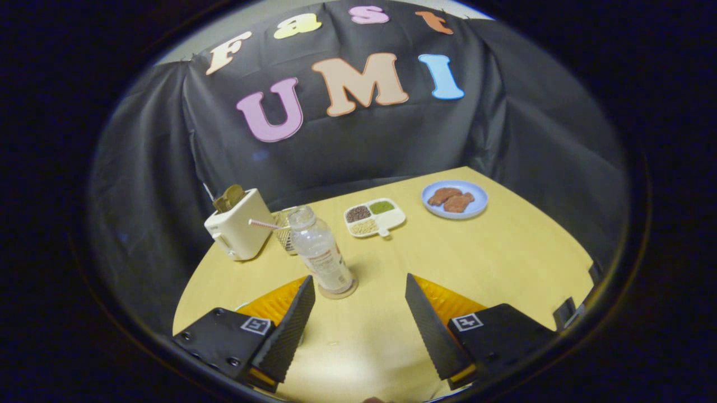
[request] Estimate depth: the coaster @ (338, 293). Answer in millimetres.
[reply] Roughly 305 millimetres
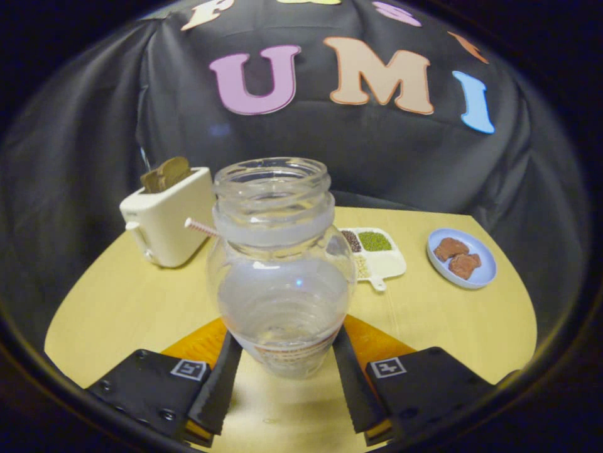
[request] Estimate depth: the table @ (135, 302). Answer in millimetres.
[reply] Roughly 271 millimetres
